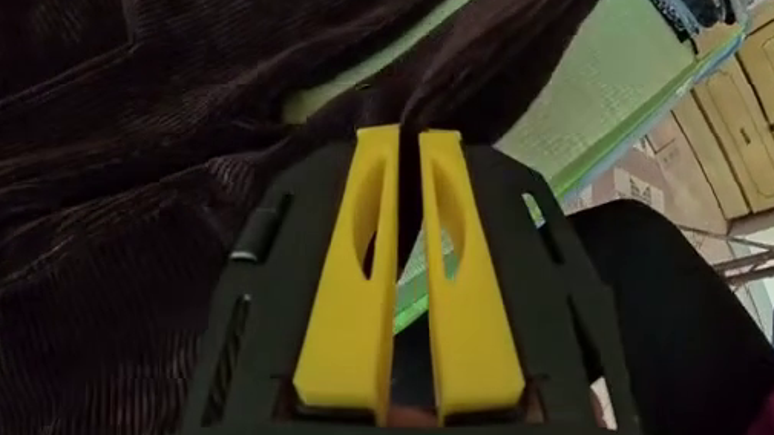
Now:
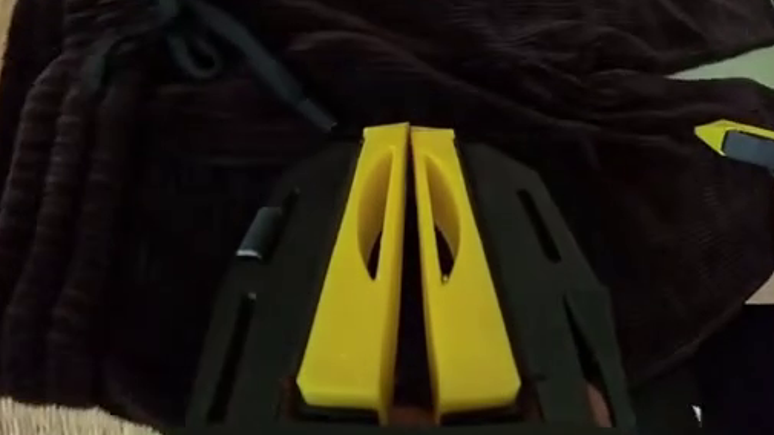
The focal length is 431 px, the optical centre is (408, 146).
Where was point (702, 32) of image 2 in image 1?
out of view
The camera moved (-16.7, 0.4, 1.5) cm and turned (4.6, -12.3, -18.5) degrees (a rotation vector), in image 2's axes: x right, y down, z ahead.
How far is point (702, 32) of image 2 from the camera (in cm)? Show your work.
Match in image 1: out of view, so can't triangulate
Estimated depth ≈ 48.2 cm
